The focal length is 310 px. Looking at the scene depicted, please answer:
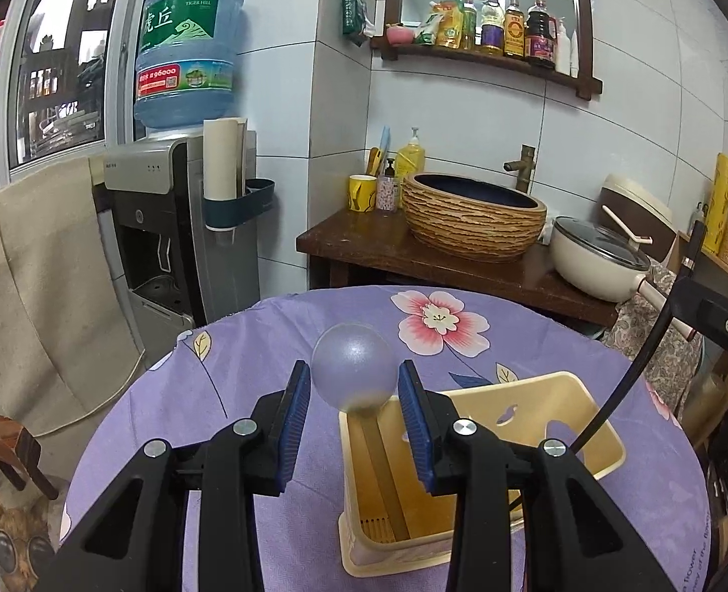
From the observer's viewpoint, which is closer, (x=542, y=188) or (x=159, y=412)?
(x=159, y=412)

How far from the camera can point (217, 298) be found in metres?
0.73

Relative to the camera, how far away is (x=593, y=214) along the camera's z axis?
0.83 meters

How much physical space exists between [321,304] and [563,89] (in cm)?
101.0

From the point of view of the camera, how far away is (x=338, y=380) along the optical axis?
117 mm

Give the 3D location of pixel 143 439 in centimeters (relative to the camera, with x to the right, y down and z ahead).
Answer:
(-21.8, 14.6, 22.5)

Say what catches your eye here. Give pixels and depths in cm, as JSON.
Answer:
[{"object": "cream utensil basket", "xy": [562, 391], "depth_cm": 15.3}, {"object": "translucent ladle", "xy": [353, 373], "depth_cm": 11.7}]

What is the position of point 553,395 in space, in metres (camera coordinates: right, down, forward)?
(0.116, 0.061, 0.156)

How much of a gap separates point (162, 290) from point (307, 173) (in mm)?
512

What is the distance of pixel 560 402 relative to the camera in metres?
0.15

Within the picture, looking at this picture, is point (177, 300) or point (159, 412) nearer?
point (159, 412)

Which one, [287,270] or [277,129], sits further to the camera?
[287,270]

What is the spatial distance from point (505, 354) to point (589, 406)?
0.892 feet

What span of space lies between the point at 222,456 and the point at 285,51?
0.80m

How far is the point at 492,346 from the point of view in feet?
1.35

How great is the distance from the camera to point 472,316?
477 mm

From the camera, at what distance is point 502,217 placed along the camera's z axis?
578 mm

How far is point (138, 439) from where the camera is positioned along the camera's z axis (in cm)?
22.3
